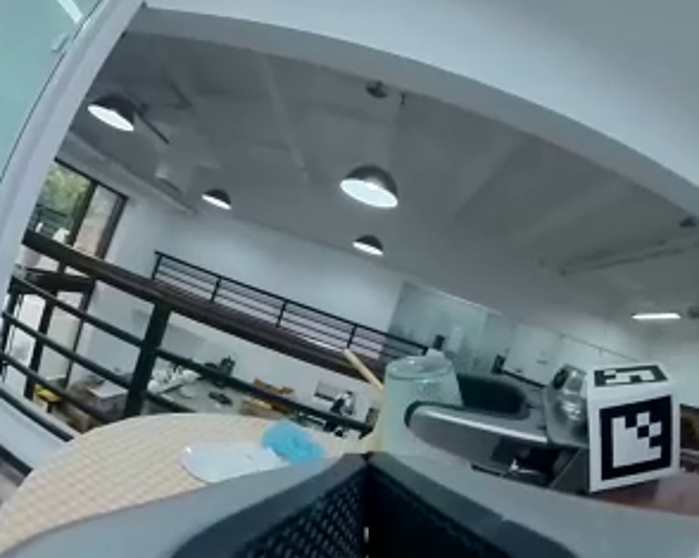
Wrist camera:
(1) What is the distance between the camera and pixel (x=414, y=290)? Use a full sentence.
Solution: The estimated depth of pixel (x=414, y=290) from the camera is 6.88 metres.
(2) Can you estimate how far the table at (x=153, y=449) is from pixel (x=98, y=86)? Use a full sentence.
Solution: distance from pixel (x=98, y=86) to the table at (x=153, y=449) is roughly 4.96 metres
(3) Where along the depth axis is the table at (x=153, y=449), counting from the camera? Use a full sentence.
Solution: From the look of it, the table at (x=153, y=449) is 0.61 metres from the camera.
